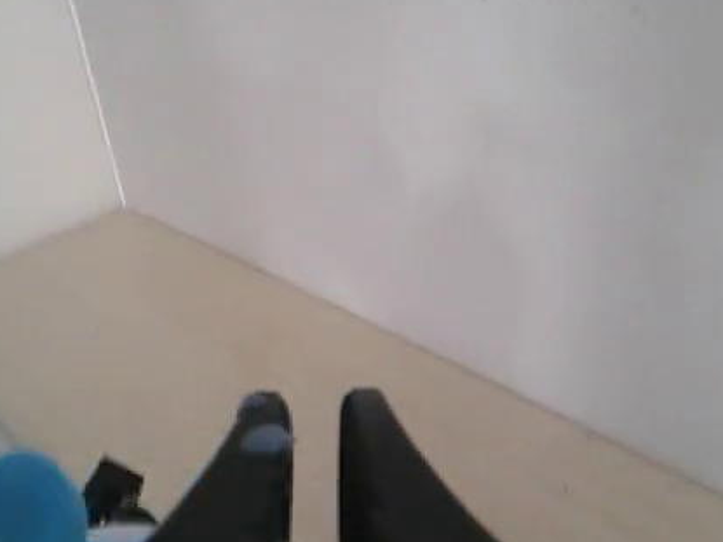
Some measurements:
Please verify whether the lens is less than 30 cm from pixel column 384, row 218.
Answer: no
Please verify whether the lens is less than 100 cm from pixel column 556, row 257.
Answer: yes
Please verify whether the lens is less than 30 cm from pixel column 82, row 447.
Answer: no
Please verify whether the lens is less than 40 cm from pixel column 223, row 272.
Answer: no
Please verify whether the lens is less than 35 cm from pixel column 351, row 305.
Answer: no
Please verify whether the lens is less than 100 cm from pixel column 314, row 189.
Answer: yes
